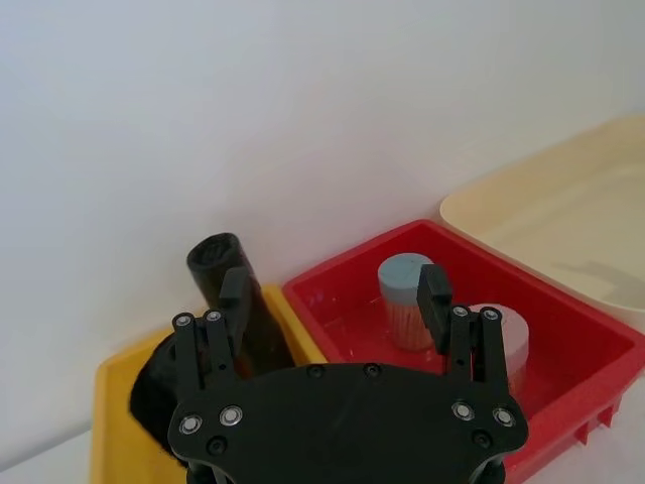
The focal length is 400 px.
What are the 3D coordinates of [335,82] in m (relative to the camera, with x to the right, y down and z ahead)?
(0.012, -0.149, 0.366)

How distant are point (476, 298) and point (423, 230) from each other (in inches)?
3.65

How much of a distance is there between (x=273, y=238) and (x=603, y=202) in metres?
0.452

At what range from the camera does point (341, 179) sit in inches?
15.92

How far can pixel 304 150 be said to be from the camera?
1.234 ft

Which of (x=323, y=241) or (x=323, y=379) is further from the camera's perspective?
(x=323, y=241)

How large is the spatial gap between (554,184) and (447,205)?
19.1 centimetres

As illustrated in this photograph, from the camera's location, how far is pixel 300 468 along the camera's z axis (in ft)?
0.309

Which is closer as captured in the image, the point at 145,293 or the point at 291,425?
the point at 291,425

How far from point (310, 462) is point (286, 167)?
30.6cm

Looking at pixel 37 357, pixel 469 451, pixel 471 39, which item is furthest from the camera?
pixel 471 39

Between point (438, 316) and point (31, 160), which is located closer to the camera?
point (438, 316)

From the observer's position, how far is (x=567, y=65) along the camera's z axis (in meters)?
0.481

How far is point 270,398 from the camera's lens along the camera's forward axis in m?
0.111

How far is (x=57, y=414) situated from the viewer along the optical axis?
36.6 cm

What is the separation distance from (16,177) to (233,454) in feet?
0.937

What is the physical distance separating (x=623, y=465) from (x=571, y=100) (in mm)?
427

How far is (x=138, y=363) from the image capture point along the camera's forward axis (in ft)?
1.190

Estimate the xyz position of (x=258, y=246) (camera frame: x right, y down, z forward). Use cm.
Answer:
(-6.1, 0.3, 38.5)

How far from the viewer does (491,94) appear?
1.478ft

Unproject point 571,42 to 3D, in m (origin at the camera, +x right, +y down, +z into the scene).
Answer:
(0.300, -0.240, 0.471)

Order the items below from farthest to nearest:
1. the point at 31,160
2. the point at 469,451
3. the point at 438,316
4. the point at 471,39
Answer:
1. the point at 471,39
2. the point at 31,160
3. the point at 438,316
4. the point at 469,451

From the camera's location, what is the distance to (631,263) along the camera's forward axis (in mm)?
424
